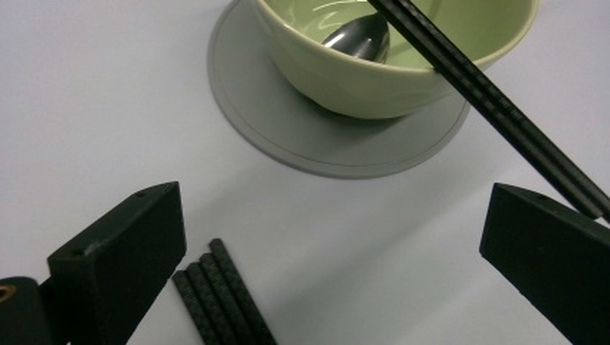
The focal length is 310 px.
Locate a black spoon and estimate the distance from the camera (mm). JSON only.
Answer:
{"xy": [360, 38], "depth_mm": 152}

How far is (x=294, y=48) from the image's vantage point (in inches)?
4.61

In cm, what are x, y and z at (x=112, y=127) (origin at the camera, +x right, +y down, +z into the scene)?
(-10.2, -2.4, 16.5)

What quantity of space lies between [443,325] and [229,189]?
11.8 cm

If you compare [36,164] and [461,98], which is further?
[461,98]

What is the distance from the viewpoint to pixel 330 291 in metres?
0.141

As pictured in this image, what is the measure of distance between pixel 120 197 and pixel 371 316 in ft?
0.429

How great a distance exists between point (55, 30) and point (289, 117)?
156 mm

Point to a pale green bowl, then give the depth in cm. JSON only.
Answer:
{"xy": [346, 81], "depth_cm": 11.8}

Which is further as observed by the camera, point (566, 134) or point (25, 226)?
point (566, 134)

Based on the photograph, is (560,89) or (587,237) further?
(560,89)

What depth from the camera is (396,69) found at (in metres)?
0.104

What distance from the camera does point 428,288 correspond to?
0.472 feet

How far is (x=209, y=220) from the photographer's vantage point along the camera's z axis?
149 millimetres

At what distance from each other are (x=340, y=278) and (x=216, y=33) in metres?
0.158

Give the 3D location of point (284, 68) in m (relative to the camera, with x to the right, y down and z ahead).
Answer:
(-0.010, -0.048, 0.144)

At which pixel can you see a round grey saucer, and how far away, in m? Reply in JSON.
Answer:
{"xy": [279, 137], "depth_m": 0.165}

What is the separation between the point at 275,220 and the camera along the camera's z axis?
0.152 metres

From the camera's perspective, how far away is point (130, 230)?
64 millimetres

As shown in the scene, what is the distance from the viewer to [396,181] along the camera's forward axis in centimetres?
16.4
